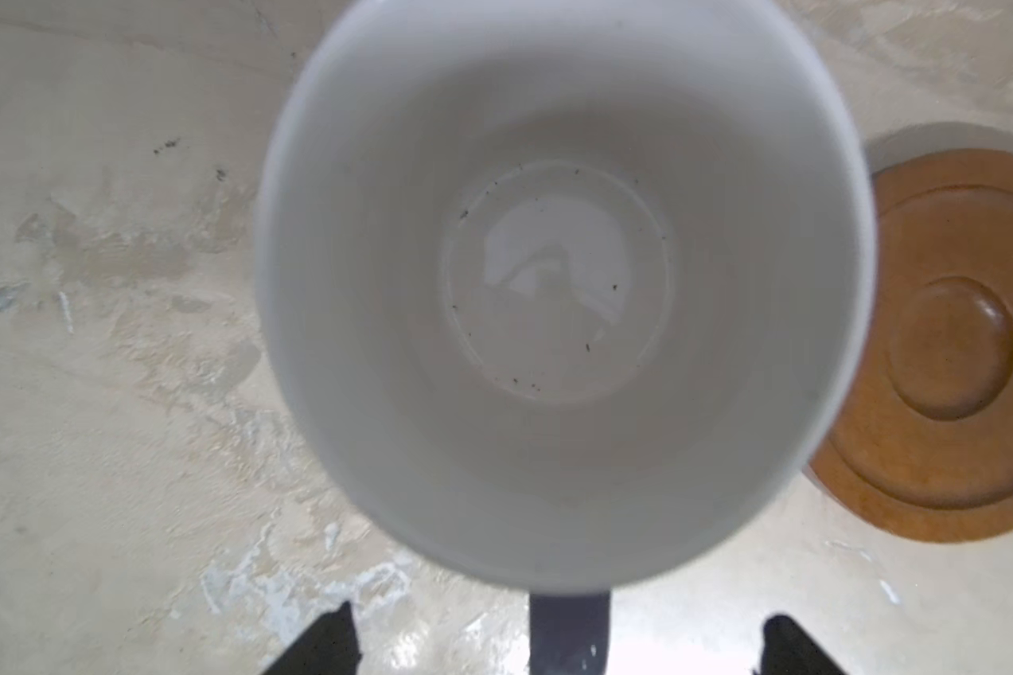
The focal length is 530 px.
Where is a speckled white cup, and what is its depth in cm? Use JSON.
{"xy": [566, 240], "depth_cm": 15.9}
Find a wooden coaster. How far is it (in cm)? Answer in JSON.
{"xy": [996, 380], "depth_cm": 16.2}
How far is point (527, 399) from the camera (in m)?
0.163
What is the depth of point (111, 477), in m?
0.172
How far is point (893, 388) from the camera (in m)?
0.161
